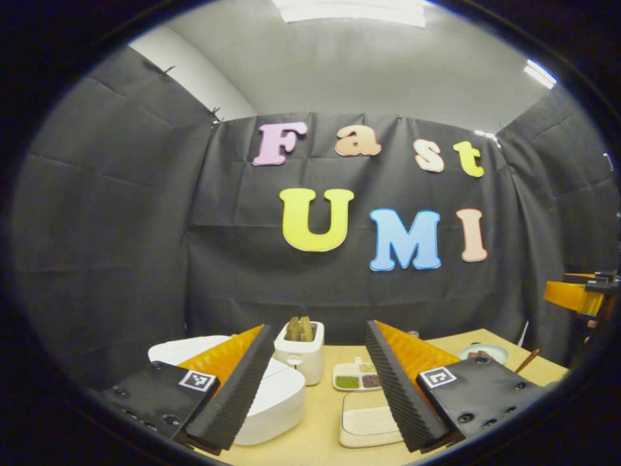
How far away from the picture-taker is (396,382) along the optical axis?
68 mm

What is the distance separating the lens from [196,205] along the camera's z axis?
1092 millimetres

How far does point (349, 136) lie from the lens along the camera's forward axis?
1081mm

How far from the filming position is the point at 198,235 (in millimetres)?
1048

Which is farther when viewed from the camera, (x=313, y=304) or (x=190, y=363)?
(x=313, y=304)

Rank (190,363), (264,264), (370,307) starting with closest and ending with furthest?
(190,363) → (370,307) → (264,264)

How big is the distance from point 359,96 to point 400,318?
2.917 meters

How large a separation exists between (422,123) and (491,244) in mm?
940

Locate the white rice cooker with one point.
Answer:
(266, 395)

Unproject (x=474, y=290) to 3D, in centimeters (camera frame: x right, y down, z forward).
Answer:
(81.6, 32.3, 75.6)

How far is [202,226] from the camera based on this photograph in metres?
1.057

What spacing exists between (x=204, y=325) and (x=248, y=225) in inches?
27.23

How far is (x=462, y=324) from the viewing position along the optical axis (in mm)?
725

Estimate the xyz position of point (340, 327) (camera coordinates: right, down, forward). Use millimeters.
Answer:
(137, 499, 860)

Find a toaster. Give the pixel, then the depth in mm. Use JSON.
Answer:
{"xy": [299, 349], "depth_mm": 489}

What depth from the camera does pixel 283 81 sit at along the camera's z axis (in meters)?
2.115

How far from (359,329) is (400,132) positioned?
4.111 ft

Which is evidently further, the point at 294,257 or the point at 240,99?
the point at 240,99

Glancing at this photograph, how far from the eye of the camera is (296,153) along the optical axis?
110.1 centimetres
